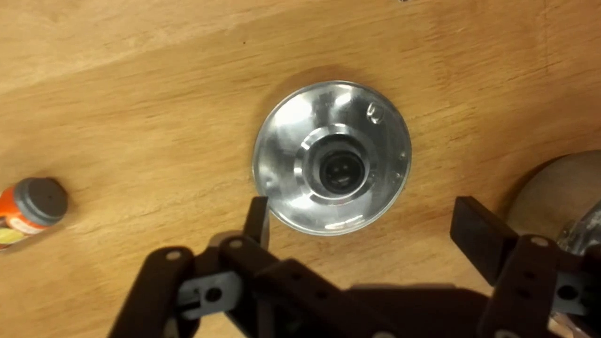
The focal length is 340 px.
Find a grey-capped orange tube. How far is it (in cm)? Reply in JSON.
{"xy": [37, 204], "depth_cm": 17.7}
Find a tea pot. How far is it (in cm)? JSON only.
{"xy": [587, 230], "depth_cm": 18.2}
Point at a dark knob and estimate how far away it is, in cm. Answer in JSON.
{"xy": [342, 172], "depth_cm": 18.9}
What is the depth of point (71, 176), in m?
0.198
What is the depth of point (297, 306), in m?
0.081
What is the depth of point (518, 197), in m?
0.227
